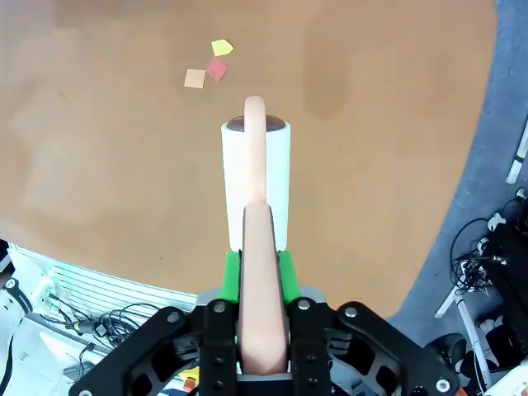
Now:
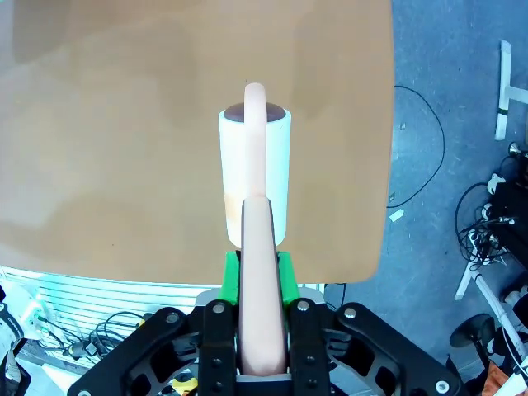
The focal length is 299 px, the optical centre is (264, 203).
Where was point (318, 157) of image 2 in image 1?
[380, 222]
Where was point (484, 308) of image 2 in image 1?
[459, 328]
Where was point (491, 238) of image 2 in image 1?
[480, 268]
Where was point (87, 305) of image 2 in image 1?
[106, 291]
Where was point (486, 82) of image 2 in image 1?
[511, 128]
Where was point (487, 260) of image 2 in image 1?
[472, 288]
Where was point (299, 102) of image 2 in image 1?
[378, 174]
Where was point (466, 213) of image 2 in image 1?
[463, 242]
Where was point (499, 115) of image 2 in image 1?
[515, 161]
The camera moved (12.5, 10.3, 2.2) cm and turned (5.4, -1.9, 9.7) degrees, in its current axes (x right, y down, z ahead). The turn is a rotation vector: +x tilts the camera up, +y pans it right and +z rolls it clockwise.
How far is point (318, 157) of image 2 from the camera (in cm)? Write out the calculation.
In image 1: (380, 222)
Lens distortion: too large to triangulate
Estimated depth ≈ 41.0 cm
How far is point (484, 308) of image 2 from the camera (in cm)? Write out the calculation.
In image 1: (459, 328)
Lens distortion: too large to triangulate
Estimated depth ≈ 163.1 cm
